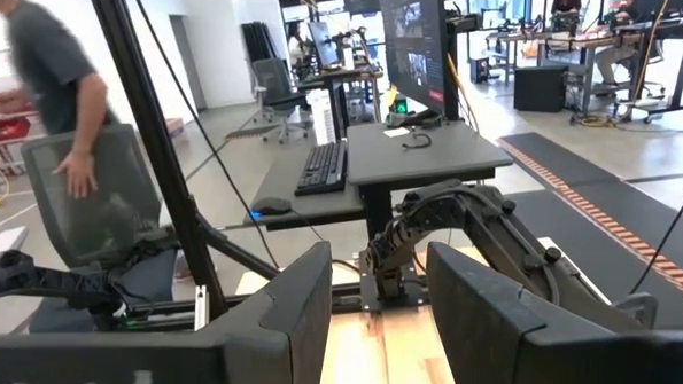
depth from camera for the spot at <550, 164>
about 336.1 centimetres
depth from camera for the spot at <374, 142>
about 131.8 centimetres
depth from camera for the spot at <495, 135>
about 431.4 centimetres
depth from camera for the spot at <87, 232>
about 168.2 centimetres
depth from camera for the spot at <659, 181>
about 282.0 centimetres
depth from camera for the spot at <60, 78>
about 145.9 centimetres
